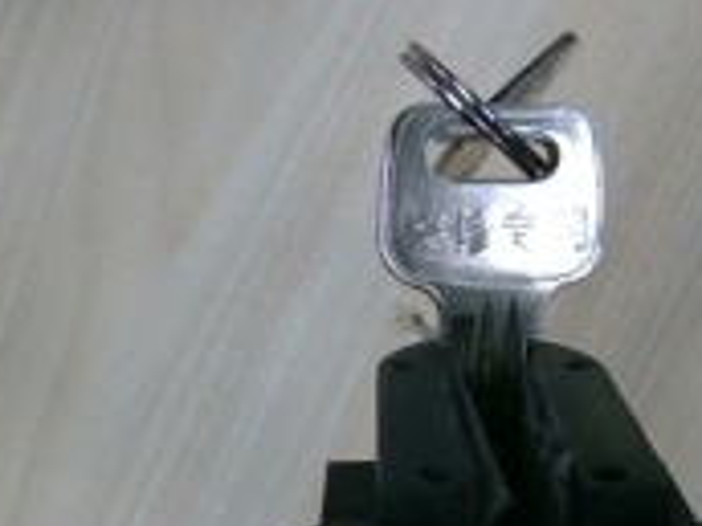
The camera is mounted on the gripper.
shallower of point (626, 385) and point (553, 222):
point (553, 222)
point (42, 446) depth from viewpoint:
209 millimeters
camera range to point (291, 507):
196 millimeters
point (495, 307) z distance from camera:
117 millimeters
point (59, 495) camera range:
208 millimeters
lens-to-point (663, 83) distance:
183 millimeters
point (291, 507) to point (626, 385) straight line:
78 millimeters
